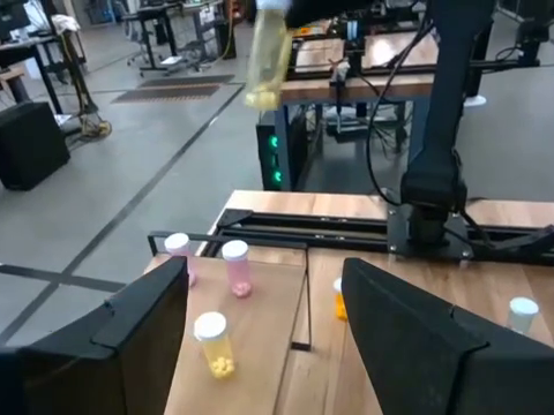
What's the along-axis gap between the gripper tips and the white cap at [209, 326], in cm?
roughly 15.6 cm

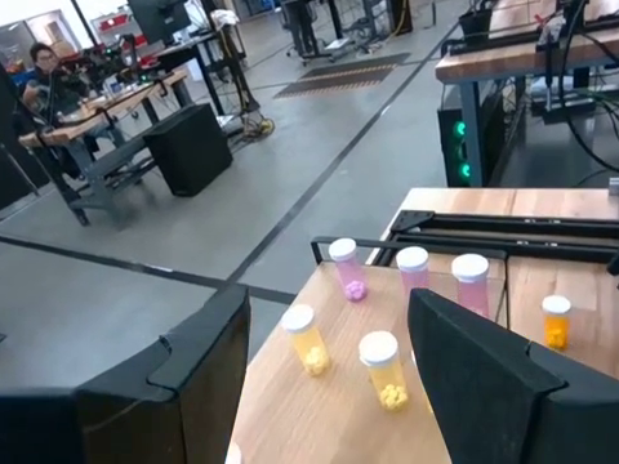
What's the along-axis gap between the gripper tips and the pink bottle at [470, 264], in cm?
roughly 20.3 cm

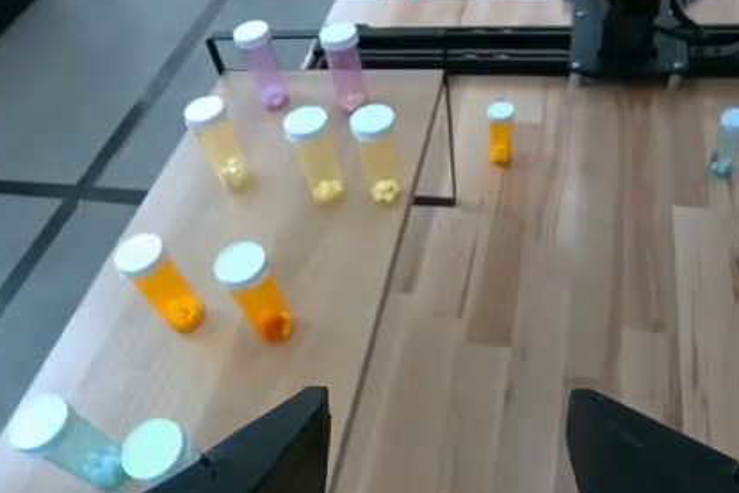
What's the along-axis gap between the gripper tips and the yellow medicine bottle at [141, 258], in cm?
roughly 19.3 cm

